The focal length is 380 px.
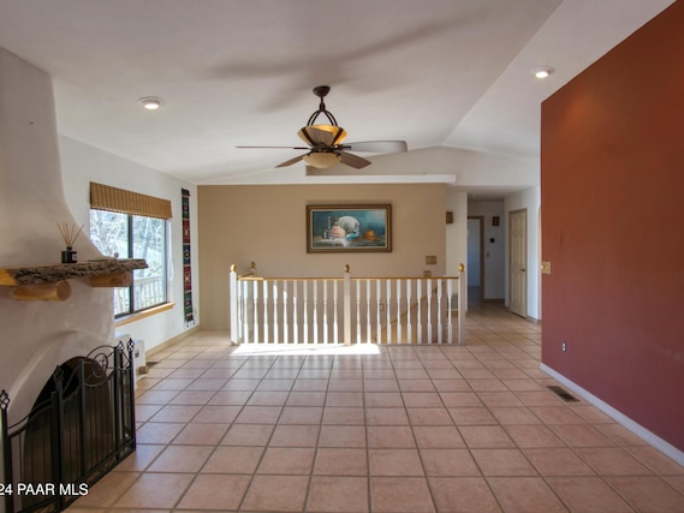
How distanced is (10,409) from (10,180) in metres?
1.23

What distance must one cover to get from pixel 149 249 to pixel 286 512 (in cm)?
408

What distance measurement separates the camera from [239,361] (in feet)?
15.3

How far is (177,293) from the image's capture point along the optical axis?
18.8ft

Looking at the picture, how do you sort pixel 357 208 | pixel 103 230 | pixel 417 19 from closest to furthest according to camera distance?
pixel 417 19 < pixel 103 230 < pixel 357 208

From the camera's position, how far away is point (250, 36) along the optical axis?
237 centimetres

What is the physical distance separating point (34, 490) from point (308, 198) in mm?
5060

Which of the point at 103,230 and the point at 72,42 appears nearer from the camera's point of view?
the point at 72,42

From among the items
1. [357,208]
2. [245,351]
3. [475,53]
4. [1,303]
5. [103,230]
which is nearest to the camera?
[1,303]

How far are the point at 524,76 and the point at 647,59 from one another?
3.53 feet

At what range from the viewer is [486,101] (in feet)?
14.0

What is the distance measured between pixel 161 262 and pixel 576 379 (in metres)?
5.21

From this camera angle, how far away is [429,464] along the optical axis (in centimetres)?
242

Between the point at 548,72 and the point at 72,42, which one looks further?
the point at 548,72

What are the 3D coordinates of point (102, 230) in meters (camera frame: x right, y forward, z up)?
(-2.56, 4.14, 0.28)

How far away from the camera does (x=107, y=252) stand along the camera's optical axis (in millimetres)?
4182

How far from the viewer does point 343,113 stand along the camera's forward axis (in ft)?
13.6

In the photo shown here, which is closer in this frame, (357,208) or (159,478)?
(159,478)

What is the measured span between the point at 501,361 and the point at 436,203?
297 centimetres

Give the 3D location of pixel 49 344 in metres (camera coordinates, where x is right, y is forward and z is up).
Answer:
(-1.71, 2.28, -0.52)

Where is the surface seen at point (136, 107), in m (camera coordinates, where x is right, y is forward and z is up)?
(-1.70, 3.19, 1.23)

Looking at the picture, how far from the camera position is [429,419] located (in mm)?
3018

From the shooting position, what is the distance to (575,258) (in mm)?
3435
